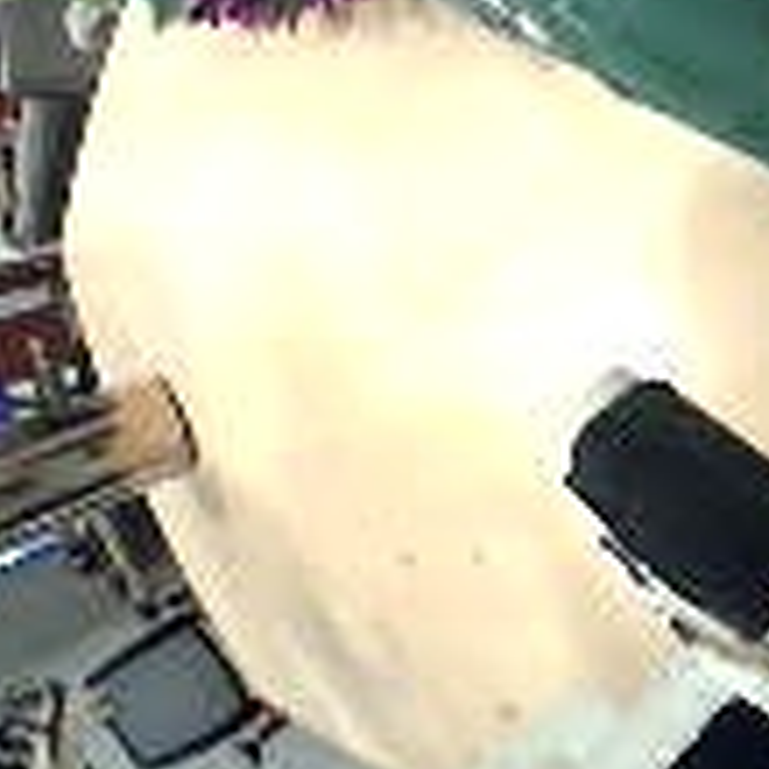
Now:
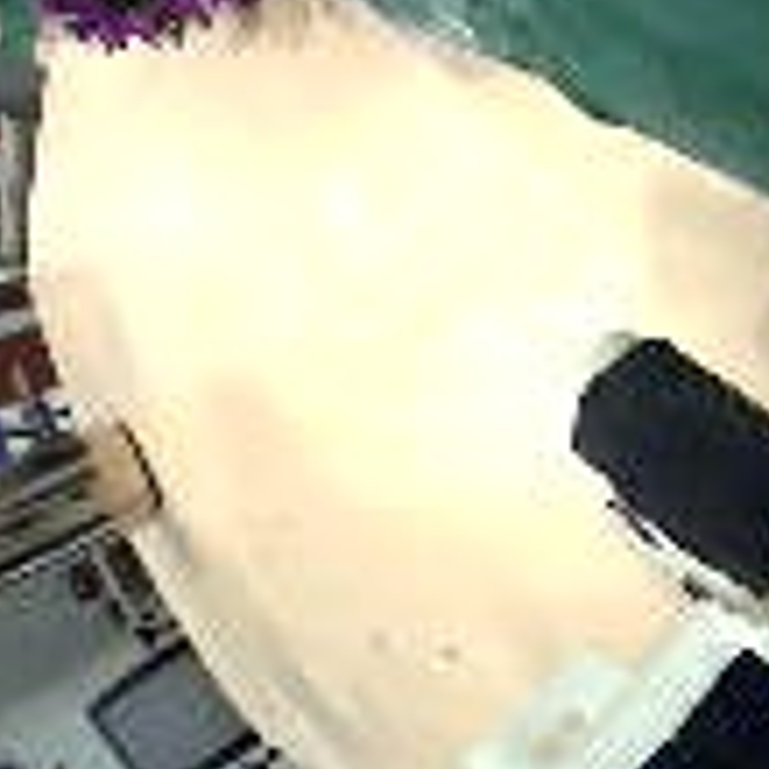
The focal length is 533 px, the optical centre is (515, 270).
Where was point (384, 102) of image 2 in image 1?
[459, 91]
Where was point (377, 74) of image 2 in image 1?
[452, 67]
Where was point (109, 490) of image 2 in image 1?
[132, 446]
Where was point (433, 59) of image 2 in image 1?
[507, 61]
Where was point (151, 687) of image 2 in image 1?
[151, 661]
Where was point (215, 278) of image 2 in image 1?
[285, 235]
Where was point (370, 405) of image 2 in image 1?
[426, 338]
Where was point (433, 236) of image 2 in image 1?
[494, 195]
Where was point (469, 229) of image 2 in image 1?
[523, 190]
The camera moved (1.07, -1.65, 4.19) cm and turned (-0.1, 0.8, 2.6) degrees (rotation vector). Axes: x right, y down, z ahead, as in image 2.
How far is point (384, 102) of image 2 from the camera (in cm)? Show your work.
Same point in image 1: (459, 91)
Lens distortion: small
Without the rotation = (459, 91) rotated by (0.1, -0.8, -2.6) degrees = (443, 93)
Disparity in x = 443 - 384 = 59 px
Pixels from centre = 443 - 515 = -72 px
Depth = (focal length * move right - pixels from centre * move ahead) / disparity = (533 * 1.07 - (-72) * 4.19) / 59 = (570.31 - (-301.68)) / 59 = 871.99 / 59 = 14.8 cm
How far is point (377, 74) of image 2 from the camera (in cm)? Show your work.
Same point in image 1: (452, 67)
Lens distortion: too large to triangulate
Estimated depth: about 13.9 cm
